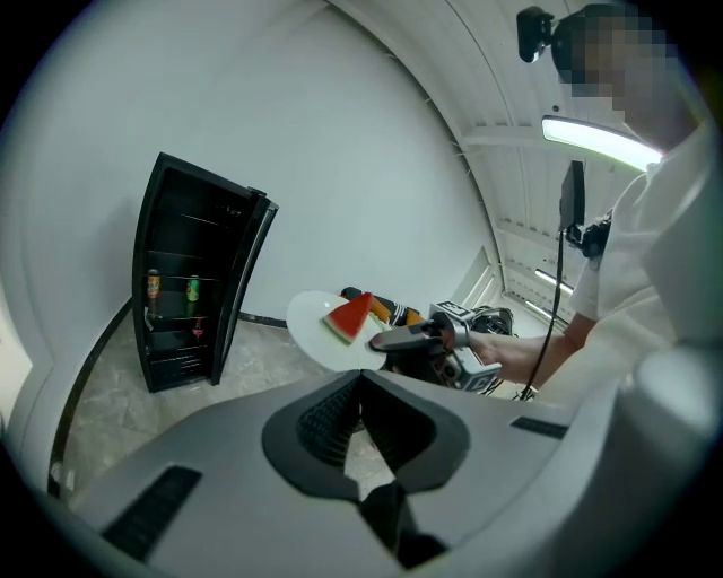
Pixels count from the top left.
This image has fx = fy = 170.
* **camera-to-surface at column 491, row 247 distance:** 316.7 cm.
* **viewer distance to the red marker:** Not found.
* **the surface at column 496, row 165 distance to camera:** 162.6 cm.
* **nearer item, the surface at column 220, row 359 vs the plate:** The plate.
